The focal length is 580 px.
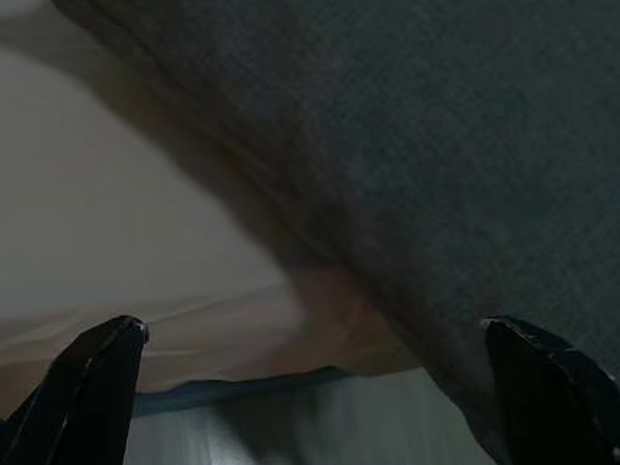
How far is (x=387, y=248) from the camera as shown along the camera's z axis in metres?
0.230

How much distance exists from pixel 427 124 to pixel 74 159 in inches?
7.58

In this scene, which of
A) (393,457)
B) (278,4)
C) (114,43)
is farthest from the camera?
(393,457)

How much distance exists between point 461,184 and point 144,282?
0.169m

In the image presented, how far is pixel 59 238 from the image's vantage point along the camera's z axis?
0.967 feet

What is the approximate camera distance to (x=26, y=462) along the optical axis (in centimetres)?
6.6

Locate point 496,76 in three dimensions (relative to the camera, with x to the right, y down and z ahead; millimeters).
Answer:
(72, -60, 235)

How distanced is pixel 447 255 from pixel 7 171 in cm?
22.8

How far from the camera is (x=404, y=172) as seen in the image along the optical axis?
21.9 cm

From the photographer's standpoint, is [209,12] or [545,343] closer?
[545,343]

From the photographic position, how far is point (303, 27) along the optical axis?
221 millimetres

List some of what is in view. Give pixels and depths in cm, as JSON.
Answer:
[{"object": "pillow", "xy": [452, 148], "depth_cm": 22.1}]

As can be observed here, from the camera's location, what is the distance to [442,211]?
0.218m

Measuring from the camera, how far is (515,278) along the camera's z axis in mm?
217

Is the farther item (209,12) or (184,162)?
(184,162)

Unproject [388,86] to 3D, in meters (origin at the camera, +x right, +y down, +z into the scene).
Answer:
(0.029, -0.053, 0.222)

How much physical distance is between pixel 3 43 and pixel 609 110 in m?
0.310

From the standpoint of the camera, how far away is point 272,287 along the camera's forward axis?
1.070ft
